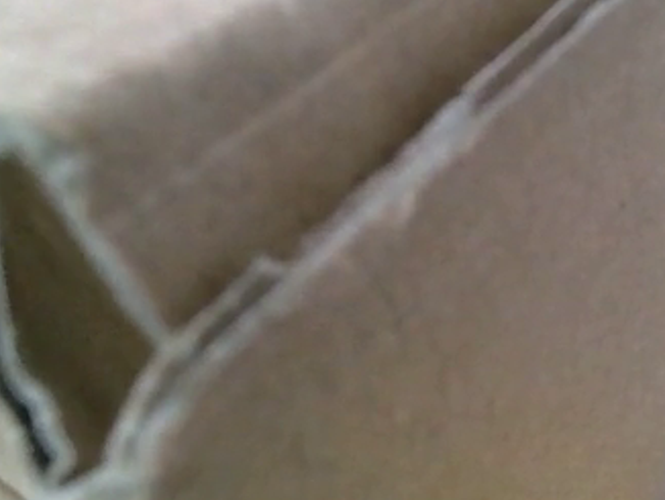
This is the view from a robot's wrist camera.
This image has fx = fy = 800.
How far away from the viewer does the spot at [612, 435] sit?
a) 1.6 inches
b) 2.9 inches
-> b
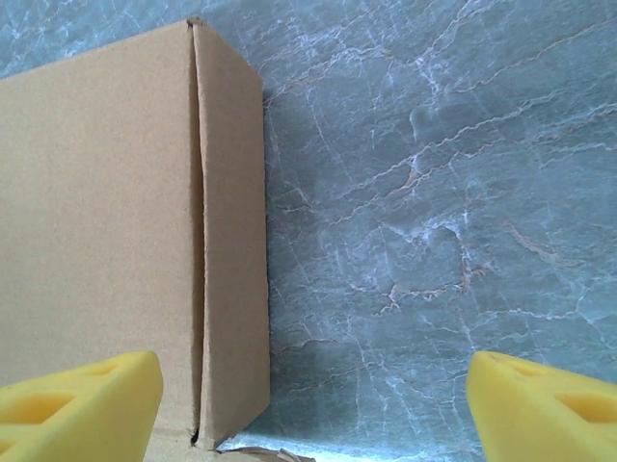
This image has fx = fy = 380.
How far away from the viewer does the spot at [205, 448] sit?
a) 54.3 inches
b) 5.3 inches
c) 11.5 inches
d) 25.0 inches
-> b
